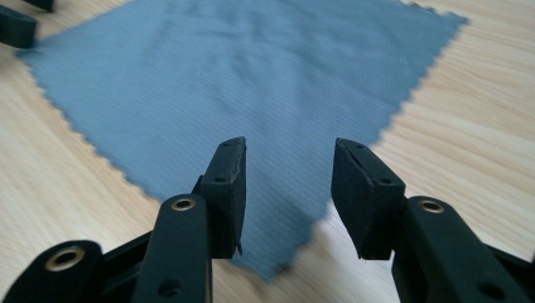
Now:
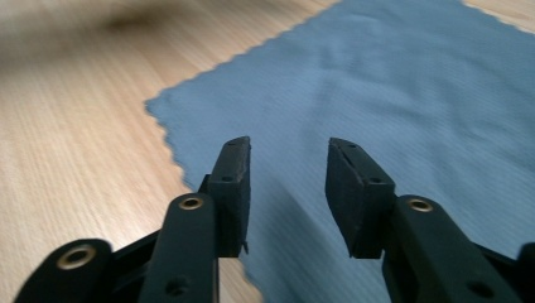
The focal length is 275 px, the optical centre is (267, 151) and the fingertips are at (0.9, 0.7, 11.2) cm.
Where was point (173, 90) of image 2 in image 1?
[47, 43]
